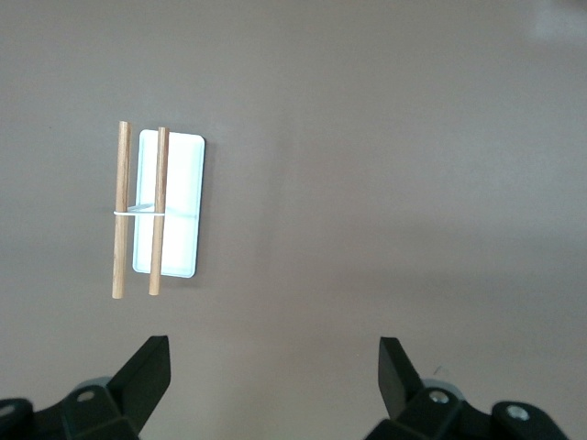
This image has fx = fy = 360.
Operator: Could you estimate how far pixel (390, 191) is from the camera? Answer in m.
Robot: 0.597m
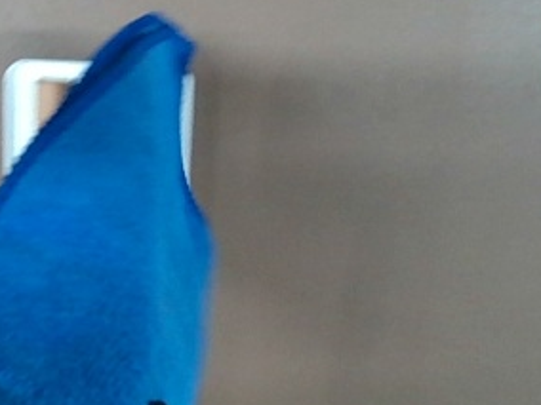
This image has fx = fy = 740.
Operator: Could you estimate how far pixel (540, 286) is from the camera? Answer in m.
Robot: 0.508m
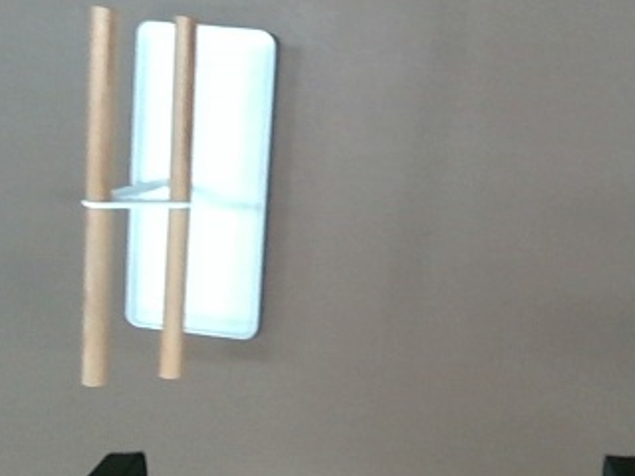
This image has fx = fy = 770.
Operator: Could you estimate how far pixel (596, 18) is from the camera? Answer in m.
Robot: 0.536m
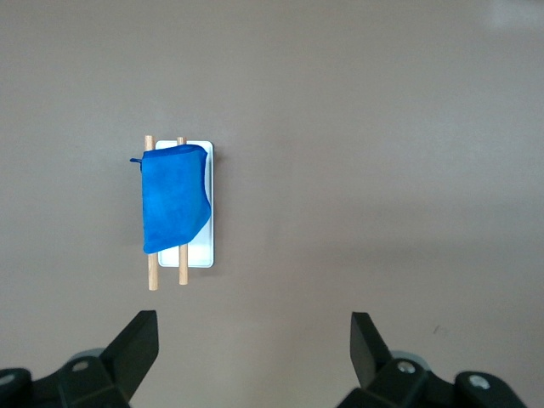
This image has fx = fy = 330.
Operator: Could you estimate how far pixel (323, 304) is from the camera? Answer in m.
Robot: 0.654m
